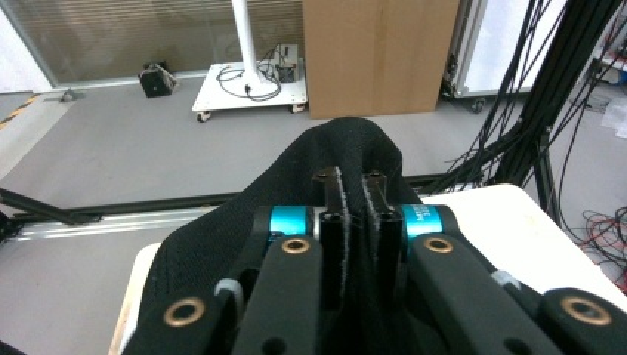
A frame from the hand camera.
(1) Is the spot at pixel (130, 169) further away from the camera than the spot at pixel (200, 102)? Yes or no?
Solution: No
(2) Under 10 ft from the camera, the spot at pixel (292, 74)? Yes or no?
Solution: Yes
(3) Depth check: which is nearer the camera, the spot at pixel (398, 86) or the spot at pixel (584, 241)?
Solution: The spot at pixel (584, 241)
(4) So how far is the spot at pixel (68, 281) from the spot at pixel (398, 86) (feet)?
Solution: 6 ft
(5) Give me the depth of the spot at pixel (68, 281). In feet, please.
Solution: 4 ft
